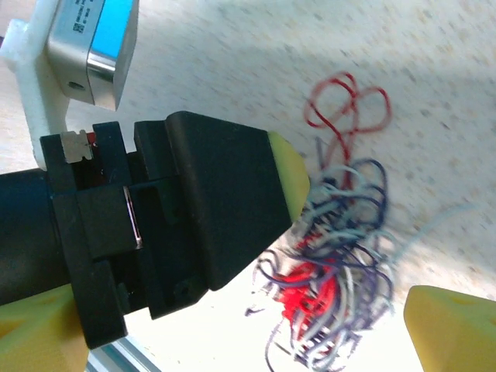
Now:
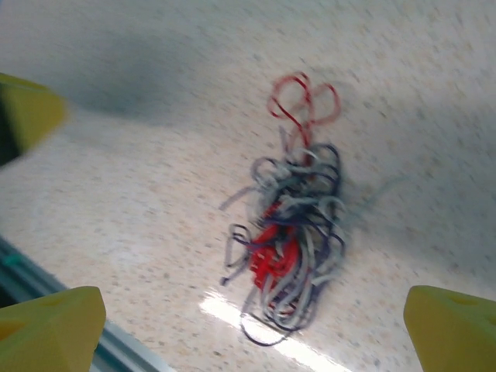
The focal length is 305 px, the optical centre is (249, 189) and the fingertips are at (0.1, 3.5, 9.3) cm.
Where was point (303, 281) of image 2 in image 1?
[341, 322]
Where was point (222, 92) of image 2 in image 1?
[246, 88]
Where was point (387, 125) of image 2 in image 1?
[450, 138]
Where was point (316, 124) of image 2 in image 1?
[360, 133]
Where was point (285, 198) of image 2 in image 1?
[322, 229]
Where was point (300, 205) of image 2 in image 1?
[339, 239]
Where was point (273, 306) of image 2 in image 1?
[305, 346]
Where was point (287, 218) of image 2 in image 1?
[323, 255]
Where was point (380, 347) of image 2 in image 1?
out of view
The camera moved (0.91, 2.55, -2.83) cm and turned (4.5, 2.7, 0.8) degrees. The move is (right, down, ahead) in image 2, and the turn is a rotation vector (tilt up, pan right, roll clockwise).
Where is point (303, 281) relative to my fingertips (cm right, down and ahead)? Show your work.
Same point in image 1: (341, 322)
Lens distortion: small
Without the rotation = (341, 322) rotated by (-4.5, -2.7, -0.8) degrees = (331, 348)
Parallax in y = 348 - 281 = 67 px
Pixels from centre = 348 - 189 = 159 px
Depth = (focal length * move down - pixels from centre * move ahead) / parallax = (305 * 2.55 - 159 * (-2.83)) / 67 = (777.75 - (-449.97)) / 67 = 1227.72 / 67 = 18.3 cm
Right of the camera = (x - centre x) * depth / focal length = (303 - 249) * 18.3 / 305 = 3.2 cm
Down from the camera = (y - centre y) * depth / focal length = (281 - 189) * 18.3 / 305 = 5.5 cm
Offset = (right, down, depth) - fingertips = (3.2, 5.5, 18.3) - (0.1, 3.5, 9.3) = (3.1, 2.0, 9.0) cm
If I closed now, would that point be between the fingertips? no
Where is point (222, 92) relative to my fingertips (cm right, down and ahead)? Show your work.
Same point in image 1: (246, 88)
Lens distortion: small
Without the rotation = (246, 88) rotated by (-4.5, -2.7, -0.8) degrees = (231, 114)
Parallax in y = 114 - 92 = 22 px
Pixels from centre = 114 - 189 = -75 px
Depth = (focal length * move down - pixels from centre * move ahead) / parallax = (305 * 2.55 - (-75) * (-2.83)) / 22 = (777.75 - 212.25) / 22 = 565.5 / 22 = 25.7 cm
Right of the camera = (x - centre x) * depth / focal length = (222 - 249) * 25.7 / 305 = -2.3 cm
Down from the camera = (y - centre y) * depth / focal length = (92 - 189) * 25.7 / 305 = -8.2 cm
Offset = (right, down, depth) - fingertips = (-2.3, -8.2, 25.7) - (0.1, 3.5, 9.3) = (-2.4, -11.7, 16.4) cm
If I closed now, would that point be between the fingertips? no
